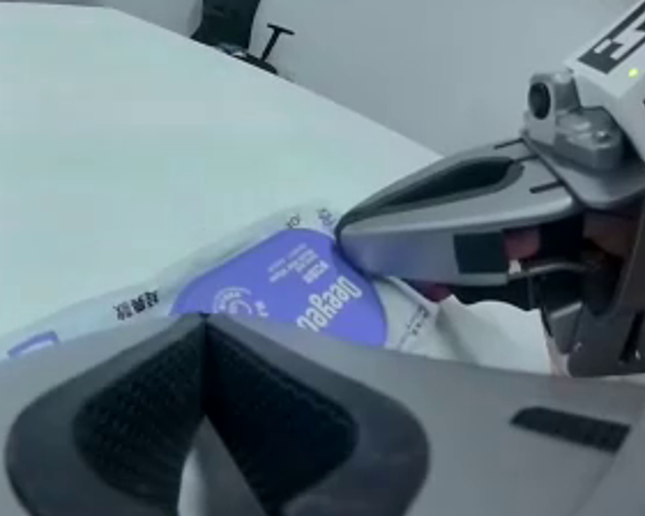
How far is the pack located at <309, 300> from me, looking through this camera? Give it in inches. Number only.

5.9

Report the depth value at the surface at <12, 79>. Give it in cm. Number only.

19.6

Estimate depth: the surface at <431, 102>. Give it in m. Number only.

2.880

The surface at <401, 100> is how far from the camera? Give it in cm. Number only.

281.8

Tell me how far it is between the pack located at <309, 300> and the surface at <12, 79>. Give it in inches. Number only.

12.4

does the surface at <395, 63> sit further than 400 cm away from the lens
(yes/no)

no

